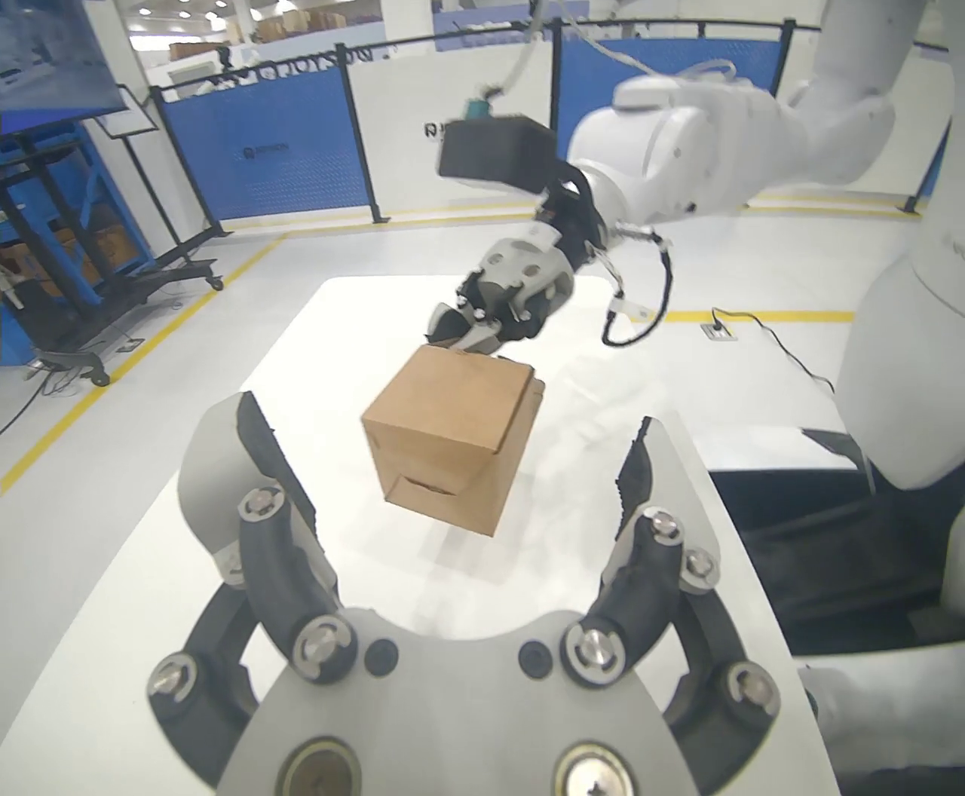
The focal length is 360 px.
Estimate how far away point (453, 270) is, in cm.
221.6
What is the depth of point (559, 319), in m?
0.616
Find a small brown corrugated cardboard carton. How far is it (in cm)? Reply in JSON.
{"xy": [447, 430], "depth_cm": 19.3}
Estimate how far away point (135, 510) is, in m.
1.122
